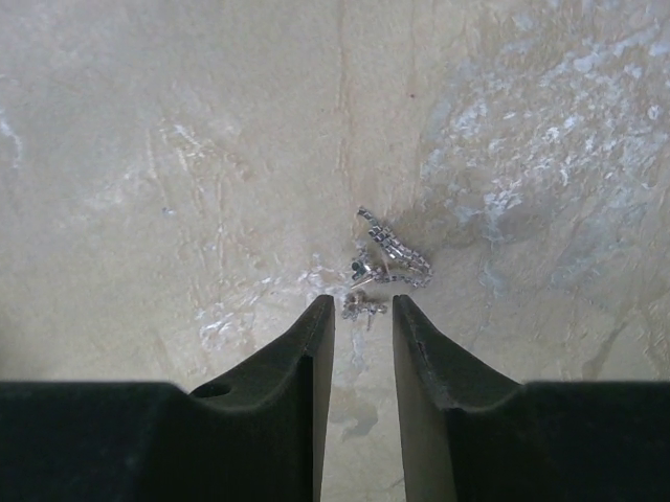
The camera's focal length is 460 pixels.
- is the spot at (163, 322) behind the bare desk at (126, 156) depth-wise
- Yep
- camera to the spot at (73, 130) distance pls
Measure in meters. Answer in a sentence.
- The spot at (73, 130) has a depth from the camera of 0.161 m.
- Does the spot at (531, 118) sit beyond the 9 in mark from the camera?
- Nope
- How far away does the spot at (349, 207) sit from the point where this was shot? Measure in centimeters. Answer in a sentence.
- Looking through the camera, the spot at (349, 207) is about 16.3 cm away.
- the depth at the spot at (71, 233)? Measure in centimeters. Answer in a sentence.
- Looking through the camera, the spot at (71, 233) is about 17.7 cm away.
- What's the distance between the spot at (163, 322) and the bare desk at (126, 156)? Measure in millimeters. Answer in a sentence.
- From the spot at (163, 322) to the bare desk at (126, 156) it is 67 mm.
